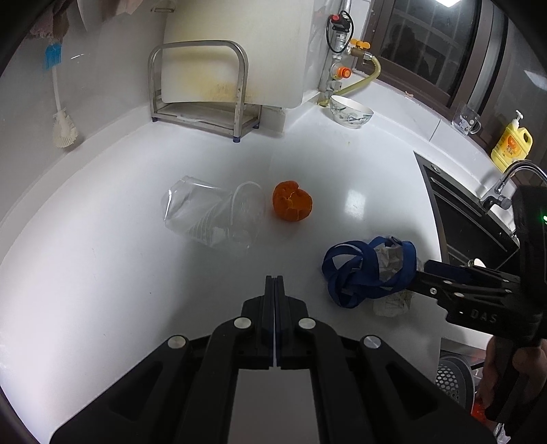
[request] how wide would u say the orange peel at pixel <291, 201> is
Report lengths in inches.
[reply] 1.8 inches.
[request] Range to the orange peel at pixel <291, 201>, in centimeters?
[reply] 21.6 centimeters.
